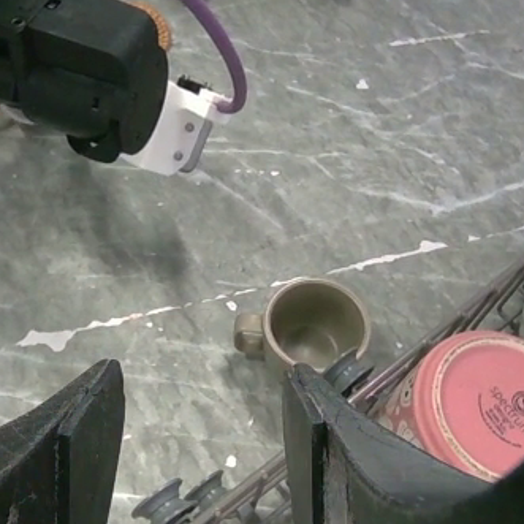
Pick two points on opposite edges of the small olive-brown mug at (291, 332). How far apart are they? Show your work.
True size ≈ 8.5 cm
Edge pixels: (242, 352), (362, 305)
Size in the image = √((362 − 242)² + (352 − 305)²) = 129 px
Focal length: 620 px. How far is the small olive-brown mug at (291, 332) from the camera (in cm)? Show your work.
Distance = focal length × true size / size in the image = 620 × 8.5 / 129 = 40.9 cm
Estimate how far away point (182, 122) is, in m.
0.393
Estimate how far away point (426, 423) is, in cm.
28.0
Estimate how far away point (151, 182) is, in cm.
50.1
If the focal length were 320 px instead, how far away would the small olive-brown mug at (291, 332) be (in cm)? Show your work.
Distance = focal length × true size / size in the image = 320 × 8.5 / 129 = 21.1 cm
